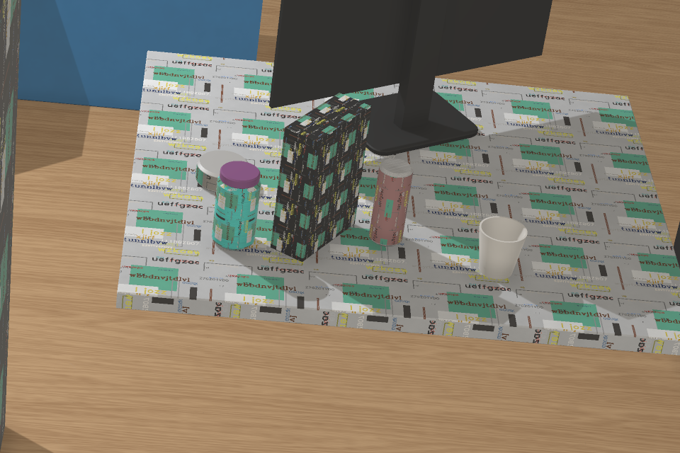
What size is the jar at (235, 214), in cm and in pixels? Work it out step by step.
Physical span ~ 13.6 cm
Opposite edges: (232, 249), (241, 162)
Span in the image = sqrt((241 - 232)**2 + (249 - 162)**2) = 87 px
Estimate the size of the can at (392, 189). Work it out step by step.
Physical span ~ 14.1 cm
Opposite edges: (384, 246), (397, 158)
Span in the image = sqrt((397 - 384)**2 + (246 - 158)**2) = 89 px
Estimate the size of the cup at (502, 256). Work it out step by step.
Physical span ~ 9.8 cm
Opposite edges: (501, 279), (504, 217)
Span in the image = sqrt((504 - 501)**2 + (279 - 217)**2) = 62 px
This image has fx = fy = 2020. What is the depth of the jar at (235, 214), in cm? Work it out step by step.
Distance = focal length * physical span / span in the image = 2020 * 13.6 / 87 = 315.8 cm
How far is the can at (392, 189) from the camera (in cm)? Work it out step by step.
Distance = focal length * physical span / span in the image = 2020 * 14.1 / 89 = 320.0 cm
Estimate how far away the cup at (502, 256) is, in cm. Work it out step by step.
Distance = focal length * physical span / span in the image = 2020 * 9.8 / 62 = 319.3 cm
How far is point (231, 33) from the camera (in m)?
5.115
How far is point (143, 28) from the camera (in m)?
5.102
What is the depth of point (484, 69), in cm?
566.0
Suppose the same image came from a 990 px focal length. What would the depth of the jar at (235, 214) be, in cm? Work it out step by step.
Distance = focal length * physical span / span in the image = 990 * 13.6 / 87 = 154.8 cm
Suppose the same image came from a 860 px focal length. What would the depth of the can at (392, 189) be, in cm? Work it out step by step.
Distance = focal length * physical span / span in the image = 860 * 14.1 / 89 = 136.2 cm
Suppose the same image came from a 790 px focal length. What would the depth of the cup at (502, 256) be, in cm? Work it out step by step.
Distance = focal length * physical span / span in the image = 790 * 9.8 / 62 = 124.9 cm
